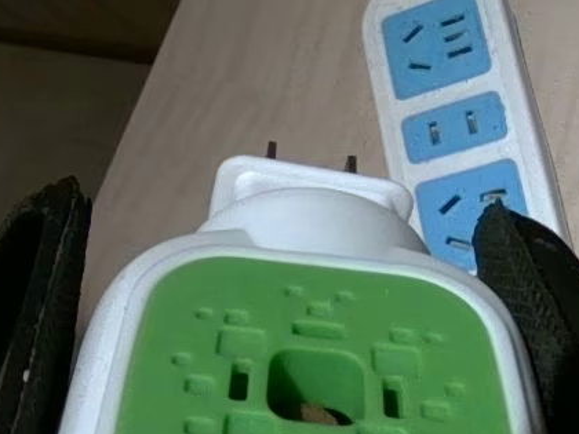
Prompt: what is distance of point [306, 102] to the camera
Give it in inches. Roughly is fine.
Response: 15 in

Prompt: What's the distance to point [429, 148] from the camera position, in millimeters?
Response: 330 mm

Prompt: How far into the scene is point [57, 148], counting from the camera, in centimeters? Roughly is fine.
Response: 142 cm

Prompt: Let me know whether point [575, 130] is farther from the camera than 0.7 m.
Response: no

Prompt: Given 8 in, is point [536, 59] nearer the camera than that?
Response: no

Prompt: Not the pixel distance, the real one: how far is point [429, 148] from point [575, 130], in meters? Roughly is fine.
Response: 0.05 m

